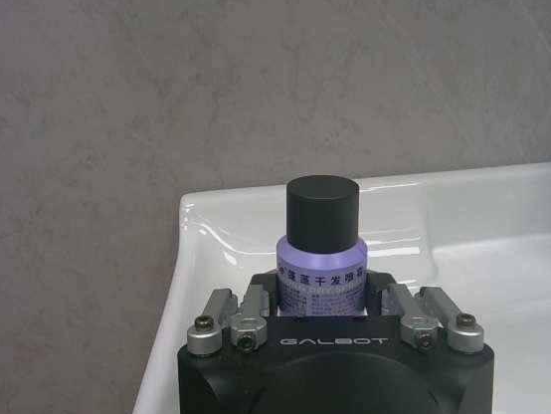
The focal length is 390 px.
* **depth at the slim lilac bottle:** 178 mm
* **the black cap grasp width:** 33 mm
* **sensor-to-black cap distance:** 172 mm
